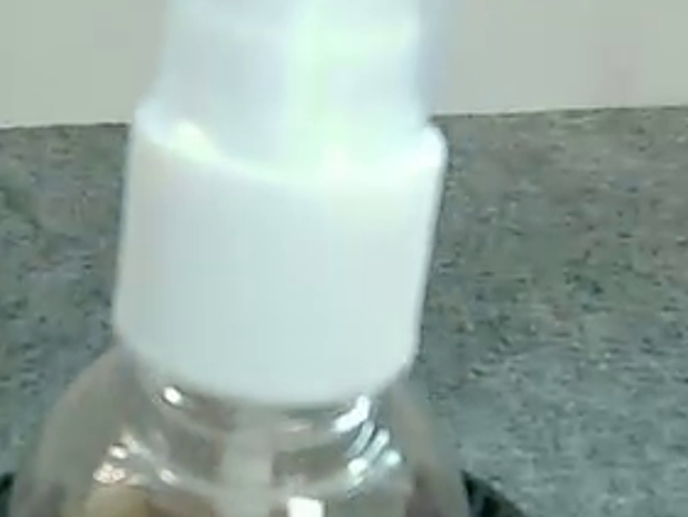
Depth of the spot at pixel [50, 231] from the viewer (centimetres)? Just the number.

25.4

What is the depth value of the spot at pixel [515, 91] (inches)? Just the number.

12.6

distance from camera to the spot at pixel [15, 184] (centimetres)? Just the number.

26.6

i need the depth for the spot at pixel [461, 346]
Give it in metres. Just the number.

0.242

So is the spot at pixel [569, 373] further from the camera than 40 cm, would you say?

No.

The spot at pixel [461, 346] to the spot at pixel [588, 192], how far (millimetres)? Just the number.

71

